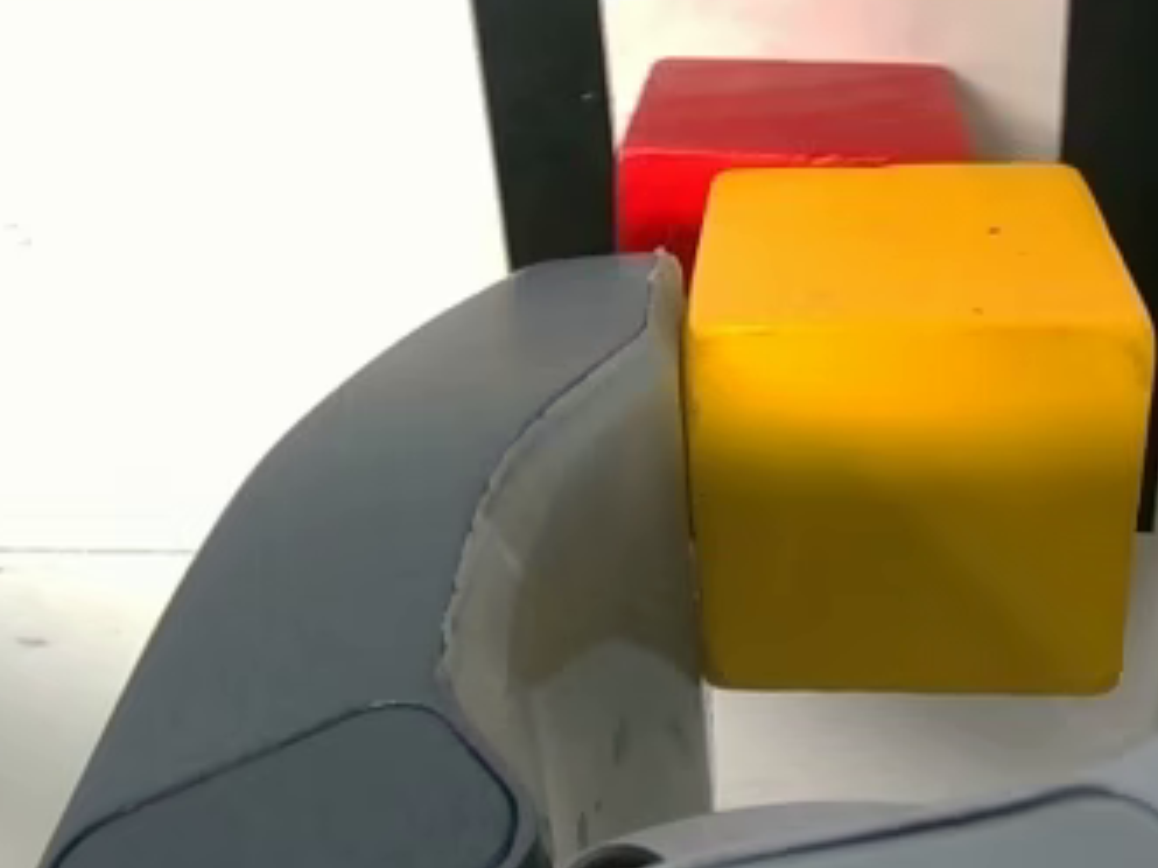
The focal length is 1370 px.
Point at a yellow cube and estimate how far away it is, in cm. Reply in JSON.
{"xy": [921, 355], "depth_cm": 11.2}
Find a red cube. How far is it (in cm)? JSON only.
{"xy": [711, 113], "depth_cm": 16.5}
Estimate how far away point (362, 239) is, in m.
0.20
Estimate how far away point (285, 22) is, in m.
0.19
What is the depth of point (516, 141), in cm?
19.5
